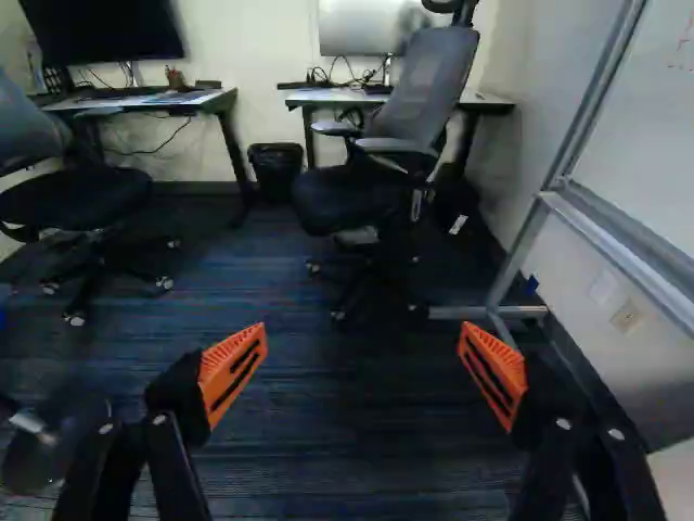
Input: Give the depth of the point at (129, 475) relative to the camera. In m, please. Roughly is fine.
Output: 0.1 metres
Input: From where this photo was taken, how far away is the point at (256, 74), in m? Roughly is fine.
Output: 1.7 metres
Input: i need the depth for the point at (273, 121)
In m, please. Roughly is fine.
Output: 1.9 metres
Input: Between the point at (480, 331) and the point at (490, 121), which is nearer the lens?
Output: the point at (480, 331)
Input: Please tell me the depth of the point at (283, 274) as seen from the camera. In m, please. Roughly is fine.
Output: 1.5 metres
